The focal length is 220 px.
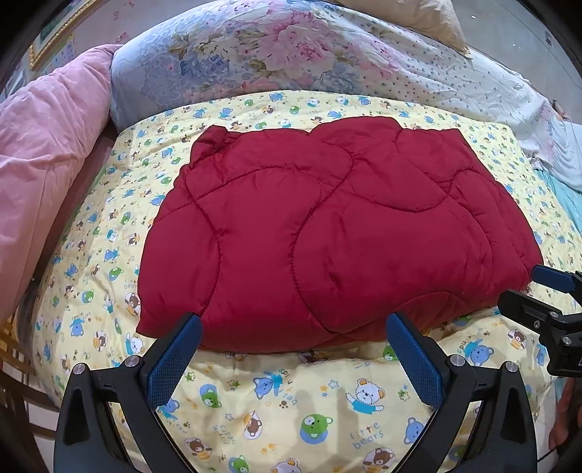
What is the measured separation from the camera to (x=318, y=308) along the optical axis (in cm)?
18.6

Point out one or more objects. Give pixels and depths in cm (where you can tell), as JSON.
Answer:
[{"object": "floral quilt", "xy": [236, 54], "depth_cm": 46.7}, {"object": "yellow bear-print sheet", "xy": [291, 400], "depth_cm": 19.1}, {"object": "pink duvet", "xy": [47, 153]}, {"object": "red quilted jacket", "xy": [327, 233], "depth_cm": 20.6}]

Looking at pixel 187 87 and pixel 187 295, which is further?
pixel 187 87

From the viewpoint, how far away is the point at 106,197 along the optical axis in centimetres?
44.8

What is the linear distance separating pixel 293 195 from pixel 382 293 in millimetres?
129

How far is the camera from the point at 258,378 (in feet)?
0.73

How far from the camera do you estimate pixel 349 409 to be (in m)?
0.17

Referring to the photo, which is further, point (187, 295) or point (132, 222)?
point (132, 222)

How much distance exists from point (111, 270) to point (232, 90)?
23.57 inches

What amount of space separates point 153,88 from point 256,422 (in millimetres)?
863

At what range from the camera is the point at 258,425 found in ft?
0.58

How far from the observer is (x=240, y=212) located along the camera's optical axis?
0.23 metres

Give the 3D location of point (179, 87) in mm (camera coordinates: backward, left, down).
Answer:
(-520, 356, -496)

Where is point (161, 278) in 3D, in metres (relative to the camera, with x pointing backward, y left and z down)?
(-0.196, 0.130, 0.033)

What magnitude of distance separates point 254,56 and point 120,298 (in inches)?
26.62

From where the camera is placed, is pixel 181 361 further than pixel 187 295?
No

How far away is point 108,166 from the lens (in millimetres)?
527

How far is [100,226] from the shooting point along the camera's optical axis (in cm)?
38.2
